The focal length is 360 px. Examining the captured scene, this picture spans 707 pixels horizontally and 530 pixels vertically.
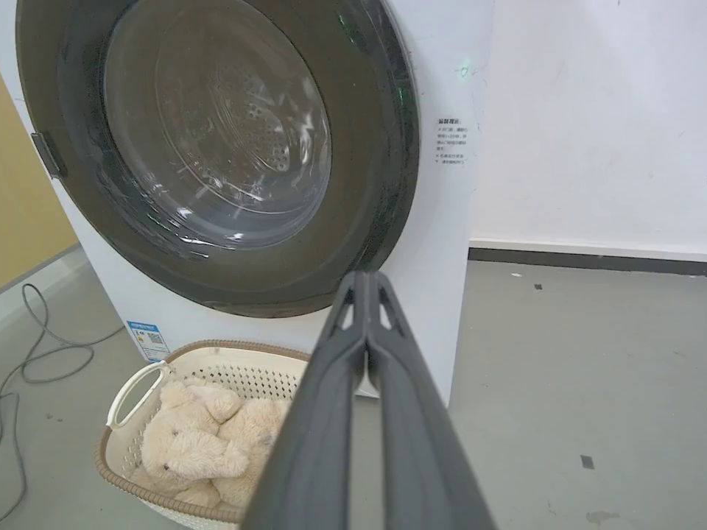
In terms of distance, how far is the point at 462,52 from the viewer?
327 mm

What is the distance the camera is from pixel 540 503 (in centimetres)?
51.2

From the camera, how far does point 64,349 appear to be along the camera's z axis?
86.4 cm

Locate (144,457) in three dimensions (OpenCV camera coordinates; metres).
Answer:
(-0.284, 0.262, 0.483)

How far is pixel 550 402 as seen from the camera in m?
0.647

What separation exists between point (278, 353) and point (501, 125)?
2.283ft

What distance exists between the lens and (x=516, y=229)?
94.0cm

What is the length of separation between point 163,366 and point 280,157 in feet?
1.264

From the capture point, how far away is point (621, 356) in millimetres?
717

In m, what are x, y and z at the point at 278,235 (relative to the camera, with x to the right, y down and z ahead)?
(-0.106, -0.042, 0.514)

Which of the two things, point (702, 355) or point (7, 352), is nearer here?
point (702, 355)

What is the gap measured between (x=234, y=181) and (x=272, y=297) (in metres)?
0.177

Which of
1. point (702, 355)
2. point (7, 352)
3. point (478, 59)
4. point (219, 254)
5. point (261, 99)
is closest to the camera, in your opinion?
point (478, 59)

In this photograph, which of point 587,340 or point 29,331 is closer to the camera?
point 587,340

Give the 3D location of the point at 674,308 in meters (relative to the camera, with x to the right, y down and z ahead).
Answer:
(0.765, 0.103, 0.816)

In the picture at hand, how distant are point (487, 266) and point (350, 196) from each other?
0.728m

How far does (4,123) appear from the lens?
914mm

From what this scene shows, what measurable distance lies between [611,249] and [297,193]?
0.841 m

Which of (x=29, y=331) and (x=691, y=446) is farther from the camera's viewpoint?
(x=29, y=331)

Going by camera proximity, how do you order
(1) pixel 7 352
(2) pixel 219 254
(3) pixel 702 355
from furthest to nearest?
(1) pixel 7 352 > (3) pixel 702 355 > (2) pixel 219 254

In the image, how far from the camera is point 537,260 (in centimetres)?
97.5

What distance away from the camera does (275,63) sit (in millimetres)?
402

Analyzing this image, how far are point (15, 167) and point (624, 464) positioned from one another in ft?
5.031
